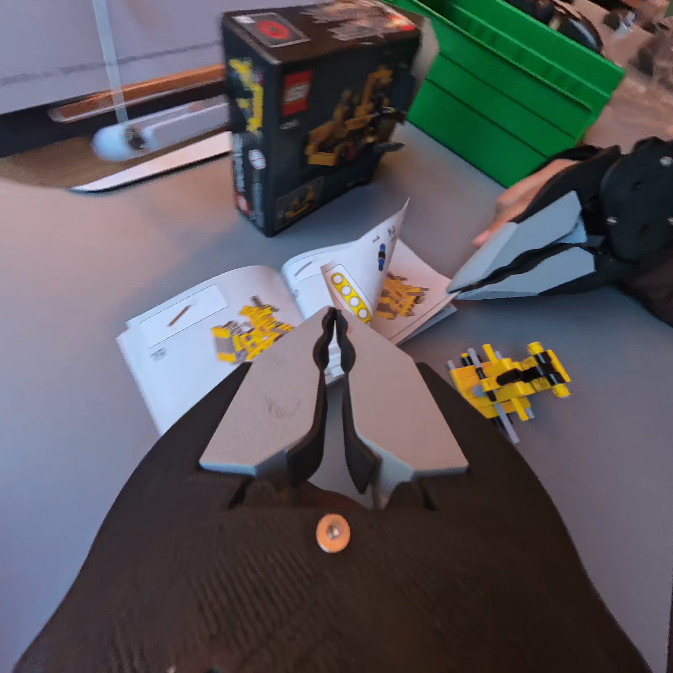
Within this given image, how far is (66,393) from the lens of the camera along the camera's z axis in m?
0.160

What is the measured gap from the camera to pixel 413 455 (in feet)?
0.220

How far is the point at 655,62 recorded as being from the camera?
623mm

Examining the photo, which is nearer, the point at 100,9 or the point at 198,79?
the point at 100,9

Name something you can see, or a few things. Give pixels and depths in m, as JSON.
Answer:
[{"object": "black set box", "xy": [320, 109], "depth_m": 0.182}, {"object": "green crate", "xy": [510, 91], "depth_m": 0.304}, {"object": "instruction booklet", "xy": [189, 346], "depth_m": 0.182}]

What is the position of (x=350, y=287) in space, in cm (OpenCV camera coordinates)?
(0.8, -2.7, 15.9)

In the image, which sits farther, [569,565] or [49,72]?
[49,72]

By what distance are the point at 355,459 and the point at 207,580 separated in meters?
0.040

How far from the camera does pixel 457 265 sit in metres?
0.283

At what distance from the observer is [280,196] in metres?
0.214

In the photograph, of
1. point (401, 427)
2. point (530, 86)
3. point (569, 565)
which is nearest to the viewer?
point (569, 565)

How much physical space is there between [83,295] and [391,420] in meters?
0.220

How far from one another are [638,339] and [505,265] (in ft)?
0.696

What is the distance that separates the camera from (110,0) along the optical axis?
147 mm

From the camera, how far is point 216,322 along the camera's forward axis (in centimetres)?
18.7

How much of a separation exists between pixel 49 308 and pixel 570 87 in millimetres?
661

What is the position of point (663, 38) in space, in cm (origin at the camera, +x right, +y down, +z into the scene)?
(67.9, -62.1, 58.7)

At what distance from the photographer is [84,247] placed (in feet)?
0.665
